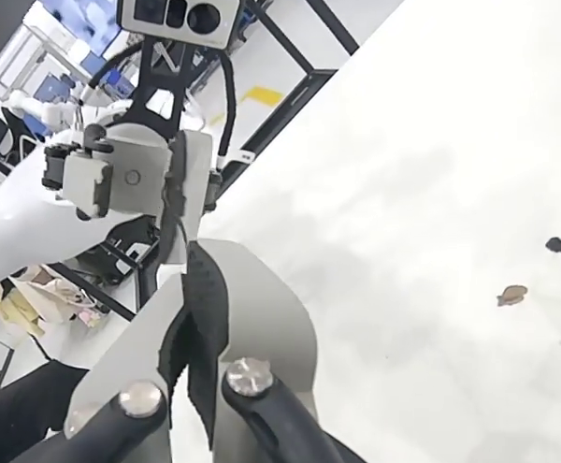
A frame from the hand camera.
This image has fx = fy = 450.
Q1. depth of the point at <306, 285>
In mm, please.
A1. 348

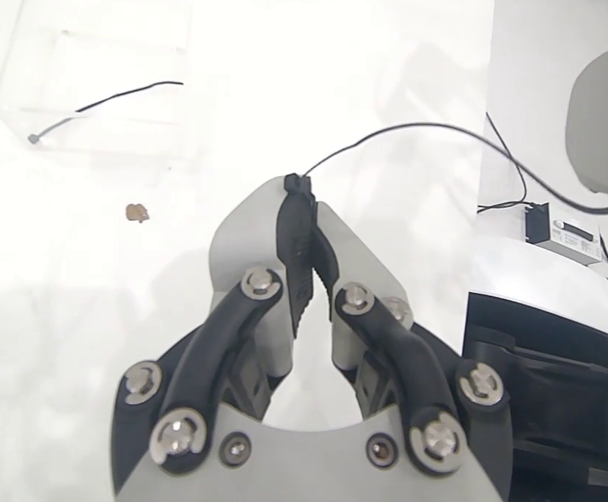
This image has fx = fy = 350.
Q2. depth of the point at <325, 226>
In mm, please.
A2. 116

